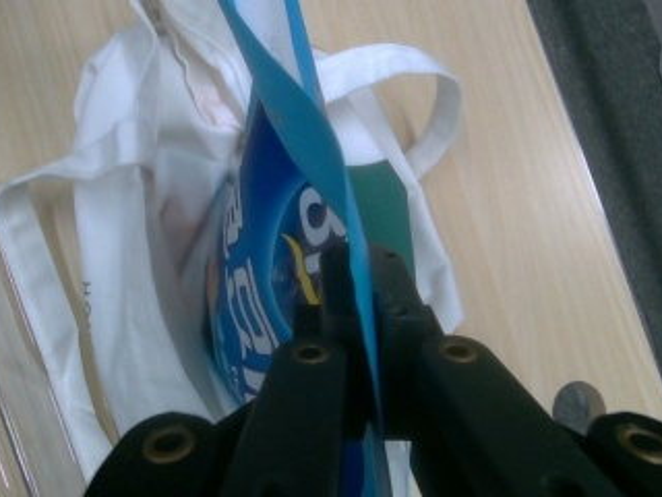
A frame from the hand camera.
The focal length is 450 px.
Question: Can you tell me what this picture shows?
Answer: A black gripper is holding the edge of a blue printed bag or package, with white cloth bags lying on a light wood-look table.

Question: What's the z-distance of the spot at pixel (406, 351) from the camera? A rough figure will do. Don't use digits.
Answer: eight centimetres

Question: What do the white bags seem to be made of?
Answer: They seem to be made of fabric.

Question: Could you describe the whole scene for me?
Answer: A black two-fingered gripper reaches in from the bottom and closes around a blue strip belonging to a shiny blue item with white lettering. White cloth bags with handles lie around it on a pale wood-grain table. A dark grey surface is visible beyond the table's edge on the right.

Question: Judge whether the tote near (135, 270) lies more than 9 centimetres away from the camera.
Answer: yep

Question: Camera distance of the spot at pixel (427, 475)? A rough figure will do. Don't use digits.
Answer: seven centimetres

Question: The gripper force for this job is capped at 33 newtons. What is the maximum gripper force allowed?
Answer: 33 newtons

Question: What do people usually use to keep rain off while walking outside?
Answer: An umbrella or raincoat

